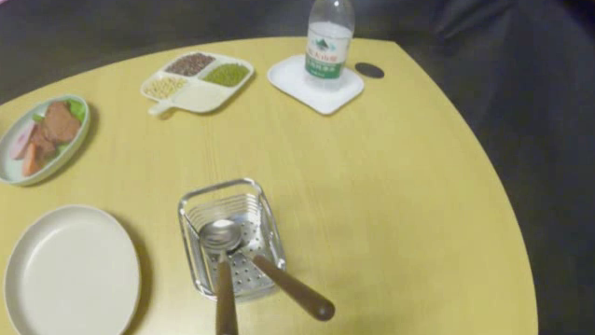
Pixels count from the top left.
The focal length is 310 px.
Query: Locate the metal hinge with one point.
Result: not in frame
Query: Looking at this photo, what's the depth of the spot at pixel <368, 95> (mm)? Digits only.
Result: 544
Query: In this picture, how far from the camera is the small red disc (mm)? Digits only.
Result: not found
Query: Can you see whether the white plate at pixel <72, 280> or the spot at pixel <449, 212> is farther from the camera?
Result: spot at pixel <449, 212>
Query: Point to a small dark disc, then give the depth in mm.
Result: <369, 70>, 604 mm
Query: Give me the depth of the spot at pixel <378, 269>. (Unit: mm) Digits only.
Result: 339
